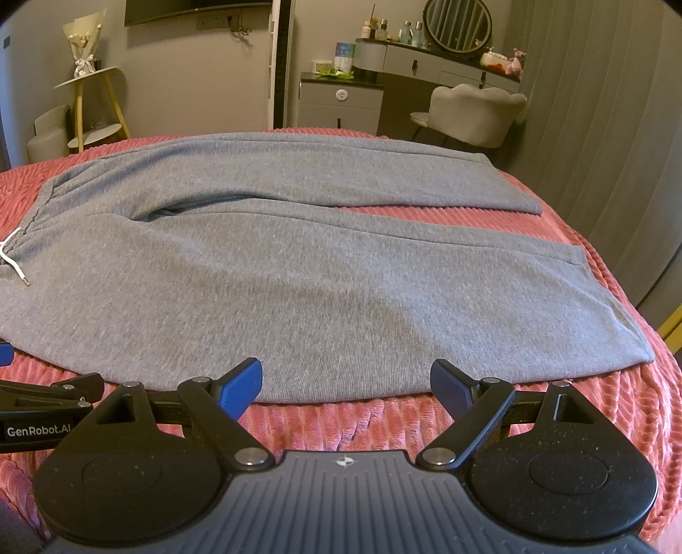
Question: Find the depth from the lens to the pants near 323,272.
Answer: 34.4 centimeters

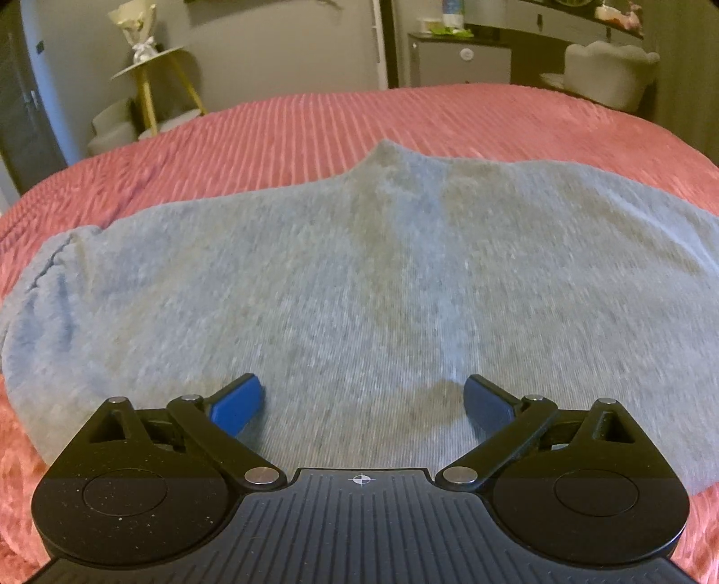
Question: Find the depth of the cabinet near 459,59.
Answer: 109.7 centimeters

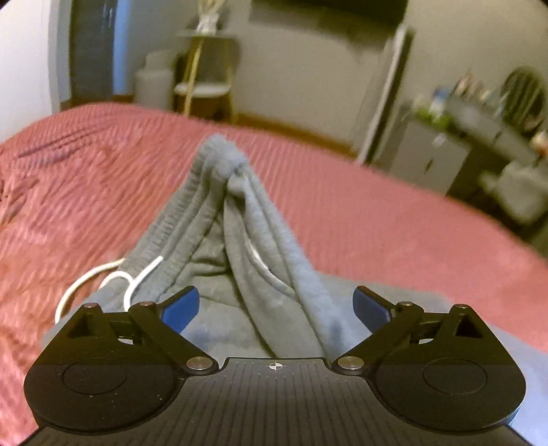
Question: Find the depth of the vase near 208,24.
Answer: 116.2 centimeters

